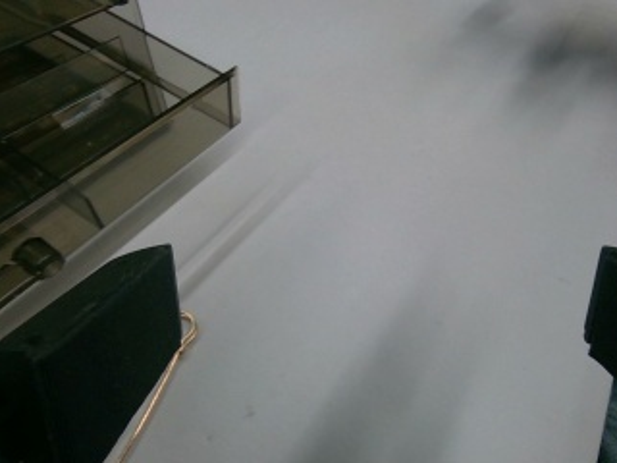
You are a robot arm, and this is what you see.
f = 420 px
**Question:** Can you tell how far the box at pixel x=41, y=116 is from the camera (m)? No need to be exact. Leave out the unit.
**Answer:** 0.19

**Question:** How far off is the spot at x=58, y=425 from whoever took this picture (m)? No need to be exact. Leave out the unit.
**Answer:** 0.06

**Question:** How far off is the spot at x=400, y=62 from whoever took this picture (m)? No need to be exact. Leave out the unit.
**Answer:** 0.31

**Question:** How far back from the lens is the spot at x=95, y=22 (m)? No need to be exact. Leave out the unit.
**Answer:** 0.19

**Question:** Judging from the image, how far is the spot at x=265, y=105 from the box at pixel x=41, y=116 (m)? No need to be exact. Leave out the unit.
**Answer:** 0.12

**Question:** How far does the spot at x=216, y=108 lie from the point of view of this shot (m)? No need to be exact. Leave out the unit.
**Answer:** 0.18

